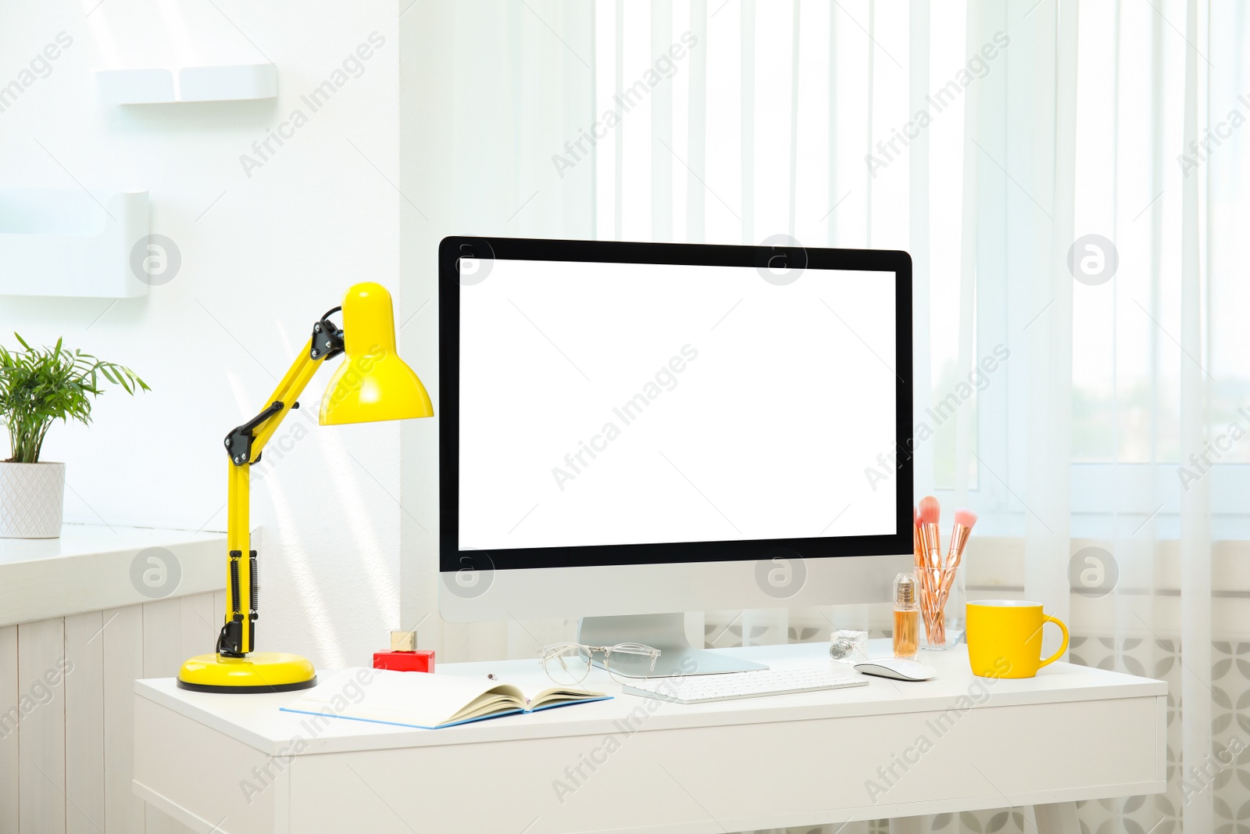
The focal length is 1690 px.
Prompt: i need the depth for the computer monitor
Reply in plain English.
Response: Maybe 6.6 ft.

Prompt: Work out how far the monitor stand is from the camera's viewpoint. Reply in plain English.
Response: Looks like 6.7 ft.

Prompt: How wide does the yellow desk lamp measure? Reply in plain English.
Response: Best guess: 0.7 ft.

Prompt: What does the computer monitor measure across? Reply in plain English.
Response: It measures about 1.8 ft.

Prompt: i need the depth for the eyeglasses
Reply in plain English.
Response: The eyeglasses sits about 6.6 ft away.

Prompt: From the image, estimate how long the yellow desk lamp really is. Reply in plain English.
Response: close to 1.5 ft

